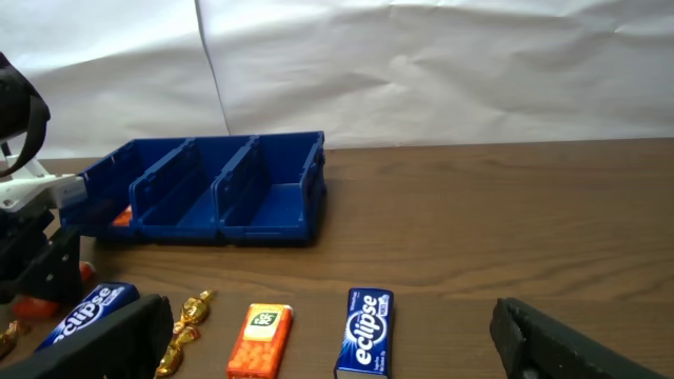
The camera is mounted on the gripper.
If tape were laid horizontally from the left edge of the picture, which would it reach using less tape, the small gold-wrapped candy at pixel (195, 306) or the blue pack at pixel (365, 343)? The small gold-wrapped candy.
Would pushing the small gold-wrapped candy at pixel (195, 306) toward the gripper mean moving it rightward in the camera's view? Yes.
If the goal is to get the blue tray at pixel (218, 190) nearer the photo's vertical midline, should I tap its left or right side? Left.
